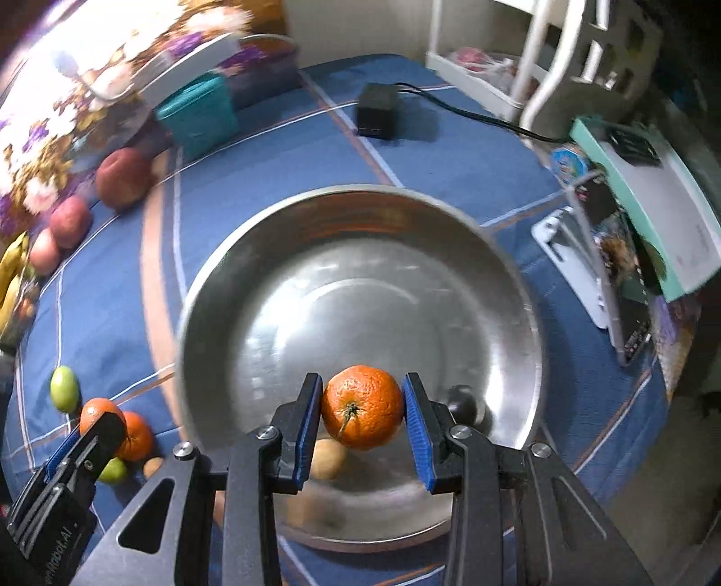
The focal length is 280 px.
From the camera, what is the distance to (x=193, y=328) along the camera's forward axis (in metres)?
0.16

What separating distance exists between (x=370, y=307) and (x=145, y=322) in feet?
0.63

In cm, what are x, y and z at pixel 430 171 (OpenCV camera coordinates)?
(6.5, -12.8, 22.7)

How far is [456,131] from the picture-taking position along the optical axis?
24.8 cm

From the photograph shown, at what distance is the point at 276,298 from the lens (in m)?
0.19

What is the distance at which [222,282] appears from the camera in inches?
6.80

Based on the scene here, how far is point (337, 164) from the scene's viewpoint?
23.2cm

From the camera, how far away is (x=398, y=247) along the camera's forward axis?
0.20 meters

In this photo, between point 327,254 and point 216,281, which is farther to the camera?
point 327,254

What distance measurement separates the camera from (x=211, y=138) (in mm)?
240

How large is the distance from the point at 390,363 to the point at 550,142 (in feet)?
1.11

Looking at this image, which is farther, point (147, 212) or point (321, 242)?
point (147, 212)

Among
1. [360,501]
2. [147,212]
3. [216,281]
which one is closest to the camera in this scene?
[360,501]

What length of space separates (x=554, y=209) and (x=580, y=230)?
4.4 centimetres

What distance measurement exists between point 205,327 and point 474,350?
18.2 centimetres

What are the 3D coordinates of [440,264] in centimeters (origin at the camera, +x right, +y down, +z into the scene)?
(5.8, -3.3, 19.2)

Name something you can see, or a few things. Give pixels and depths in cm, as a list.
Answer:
- small brown fruit (328, 459): 14.1 cm
- dark round fruit (464, 403): 14.8 cm
- steel bowl (280, 216): 17.9 cm

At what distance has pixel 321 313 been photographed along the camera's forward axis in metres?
0.19
